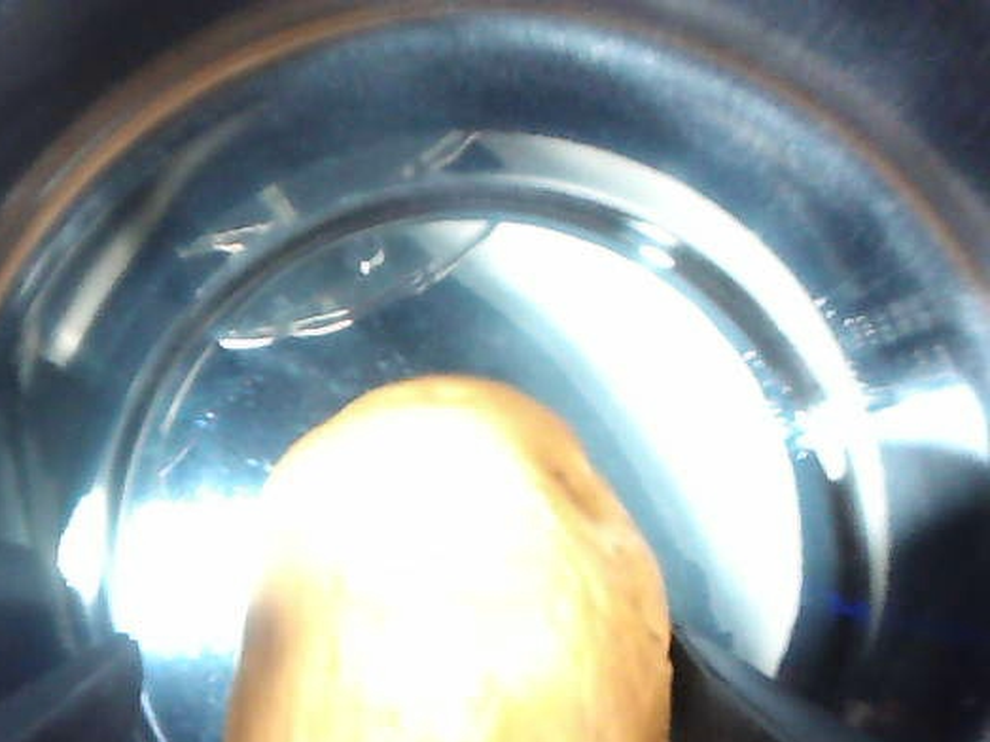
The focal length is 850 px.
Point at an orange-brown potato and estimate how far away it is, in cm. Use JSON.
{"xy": [449, 718], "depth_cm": 9.1}
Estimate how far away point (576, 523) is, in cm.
10.0
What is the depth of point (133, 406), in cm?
14.7
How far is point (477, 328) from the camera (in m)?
0.146
